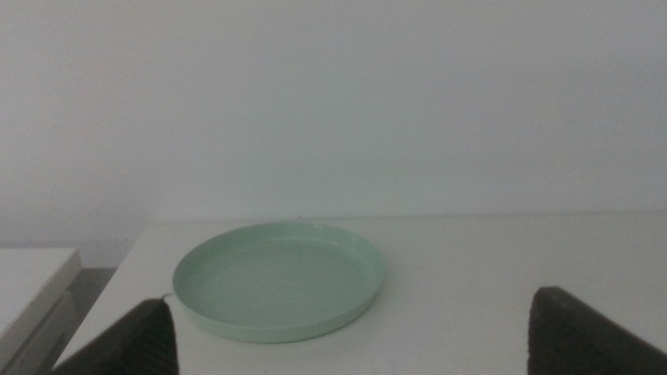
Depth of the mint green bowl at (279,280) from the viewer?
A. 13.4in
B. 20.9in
B

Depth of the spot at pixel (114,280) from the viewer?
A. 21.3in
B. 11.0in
A

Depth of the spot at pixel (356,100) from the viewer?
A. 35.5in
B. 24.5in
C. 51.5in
B

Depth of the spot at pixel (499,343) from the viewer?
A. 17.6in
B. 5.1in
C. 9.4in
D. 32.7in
A

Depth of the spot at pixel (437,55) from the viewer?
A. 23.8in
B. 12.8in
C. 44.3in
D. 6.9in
A

